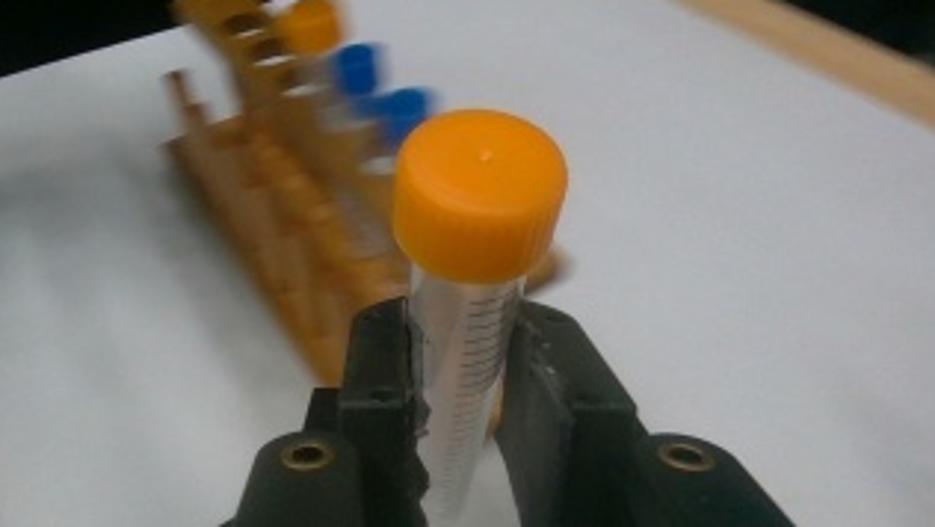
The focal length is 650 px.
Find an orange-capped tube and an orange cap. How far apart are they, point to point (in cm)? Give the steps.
Orange-capped tube: pixel (480, 164), depth ~ 6.9 cm
Orange cap: pixel (312, 28), depth ~ 21.0 cm
Gap in the image plane ~ 8.7 cm
Depth gap = 21.0 - 6.9 = 14.1 cm
Total distance = sqrt(gap in the image plane**2 + depth gap**2) = sqrt(8.7**2 + 14.1**2) = 16.6 cm
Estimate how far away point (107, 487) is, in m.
0.244
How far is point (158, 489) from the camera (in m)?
0.243
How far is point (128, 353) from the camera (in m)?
0.284
